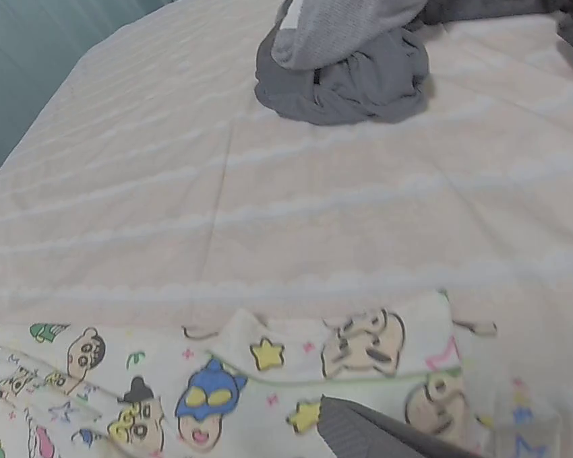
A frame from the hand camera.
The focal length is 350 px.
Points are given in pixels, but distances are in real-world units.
The distance of the point at x=323, y=452 from the point at x=141, y=302 is about 201 millimeters.
The direct distance between the point at x=236, y=104 and the point at x=167, y=359 works out to 331 millimeters.
Ranking the point at x=236, y=104 and the point at x=308, y=378 by depth, the farther comes out as the point at x=236, y=104.
The distance between the lens and the point at x=141, y=302 is 286 millimeters.
Comparing the point at x=198, y=244 and the point at x=323, y=452, the smaller distance from the camera belongs to the point at x=323, y=452.
Relative to the camera, the point at x=17, y=62 sits at a depth of 1313 millimeters.
The range from the camera to the point at x=167, y=359 is 228 millimeters.
